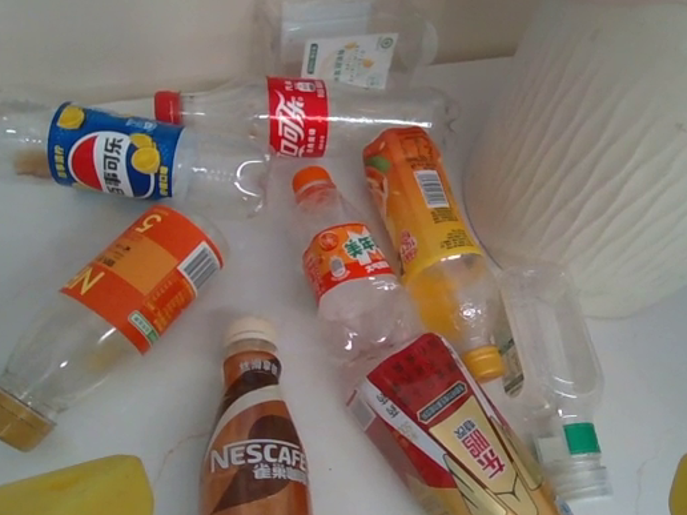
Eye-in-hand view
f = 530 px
> Is it true that the part of the bin located at (641, 155) is anywhere but the right half of the image?
no
> In the picture, is moving to the bin located at (641, 155) from the centre a move towards or away from the right edge?
towards
